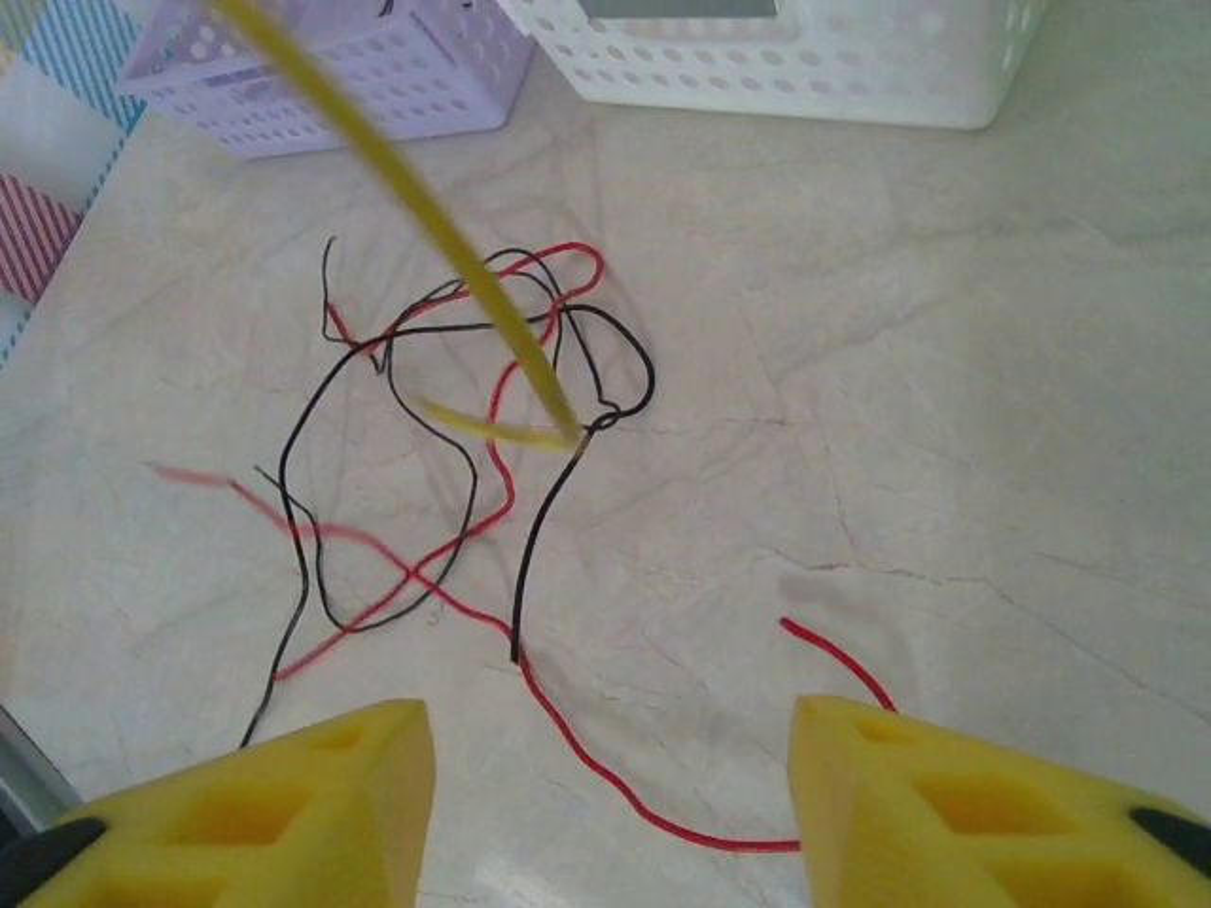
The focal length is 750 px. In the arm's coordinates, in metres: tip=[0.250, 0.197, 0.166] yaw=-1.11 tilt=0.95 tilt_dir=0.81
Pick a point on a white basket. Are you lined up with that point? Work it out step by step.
White basket: at (877, 61)
Spot straight below the gripper: (834, 758)
Offset right in the image ≈ 0.050 m
Offset up in the image ≈ 0.214 m
Image right, in the arm's axes = (cos(yaw), sin(yaw)) = (cos(-1.11), sin(-1.11)) = (0.445, -0.896)
Image up, in the arm's axes = (-sin(yaw), cos(yaw)) = (0.896, 0.445)
Move = offset right · image right + offset up · image up = 0.050 · (0.445, -0.896) + 0.214 · (0.896, 0.445) = (0.214, 0.050) m
New position = tip + move = (0.250, 0.197) + (0.214, 0.050) = (0.464, 0.247) m
Distance to move = √(0.214² + 0.050²) = 0.220 m
Lined up (within 0.02 m)? 0.220 ≥ 0.02, so no
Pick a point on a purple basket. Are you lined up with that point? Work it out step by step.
Purple basket: at (436, 67)
Spot straight below the gripper: (834, 758)
Offset right in the image ≈ -0.133 m
Offset up in the image ≈ 0.301 m
Image right, in the arm's axes = (cos(yaw), sin(yaw)) = (cos(-1.11), sin(-1.11)) = (0.445, -0.896)
Image up, in the arm's axes = (-sin(yaw), cos(yaw)) = (0.896, 0.445)
Move = offset right · image right + offset up · image up = -0.133 · (0.445, -0.896) + 0.301 · (0.896, 0.445) = (0.211, 0.253) m
New position = tip + move = (0.250, 0.197) + (0.211, 0.253) = (0.461, 0.450) m
Distance to move = √(0.211² + 0.253²) = 0.329 m
Lined up (within 0.02 m)? 0.329 ≥ 0.02, so no
